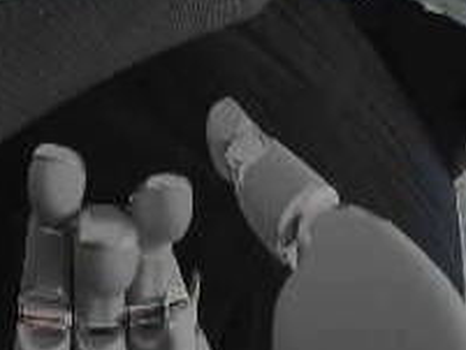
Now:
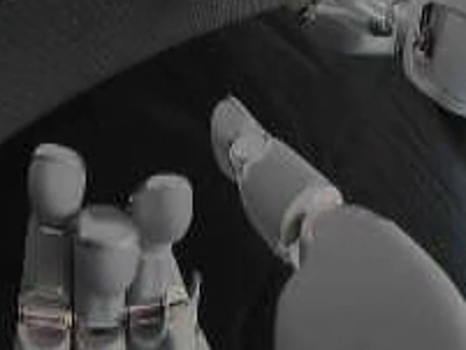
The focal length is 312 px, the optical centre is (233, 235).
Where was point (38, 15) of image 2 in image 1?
out of view
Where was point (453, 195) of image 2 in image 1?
[431, 197]
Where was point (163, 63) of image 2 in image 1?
[135, 76]
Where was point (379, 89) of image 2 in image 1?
[356, 96]
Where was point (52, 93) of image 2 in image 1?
[9, 118]
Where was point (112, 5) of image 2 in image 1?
[66, 27]
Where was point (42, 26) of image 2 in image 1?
out of view
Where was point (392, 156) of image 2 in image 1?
[370, 161]
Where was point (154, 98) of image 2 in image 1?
[125, 112]
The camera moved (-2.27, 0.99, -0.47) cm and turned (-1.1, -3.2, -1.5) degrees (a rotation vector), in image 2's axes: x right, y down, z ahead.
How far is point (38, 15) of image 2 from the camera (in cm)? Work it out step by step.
Same point in image 1: out of view, so can't triangulate
Depth ≈ 17.9 cm
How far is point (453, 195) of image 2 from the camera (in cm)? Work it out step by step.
Same point in image 1: (431, 197)
Lens distortion: too large to triangulate
Depth ≈ 170.5 cm
